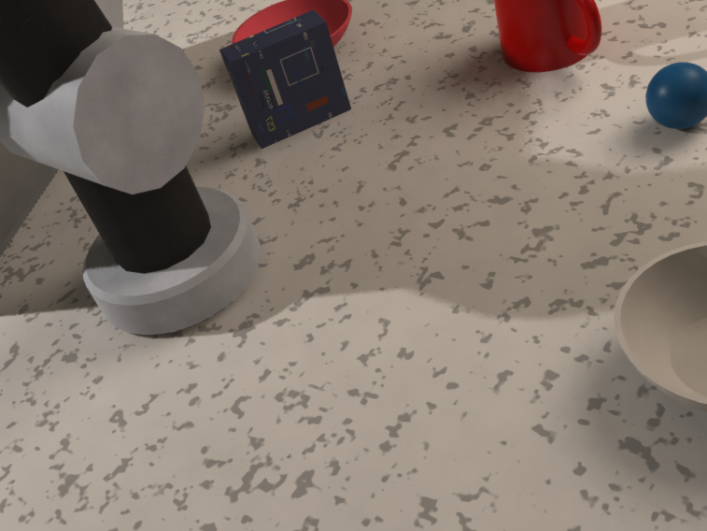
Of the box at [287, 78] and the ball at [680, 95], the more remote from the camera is the box.
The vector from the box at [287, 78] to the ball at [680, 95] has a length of 0.28 meters.
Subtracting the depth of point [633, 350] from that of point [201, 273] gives 0.11 meters.
